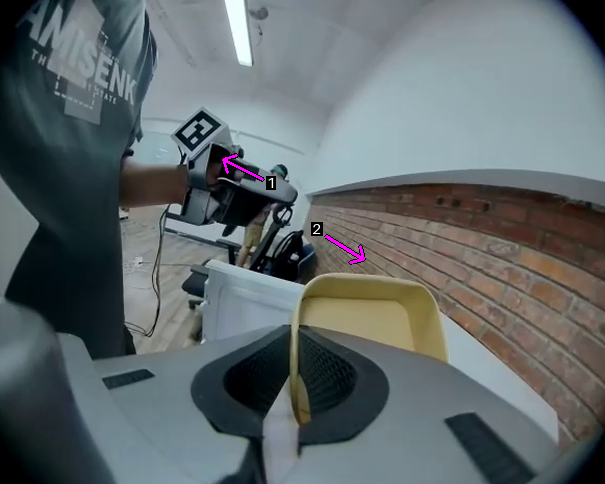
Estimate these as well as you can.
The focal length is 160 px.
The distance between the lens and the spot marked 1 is 18 centimeters.
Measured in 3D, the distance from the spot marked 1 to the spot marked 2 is 90 centimeters.
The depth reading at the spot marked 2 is 91 centimeters.
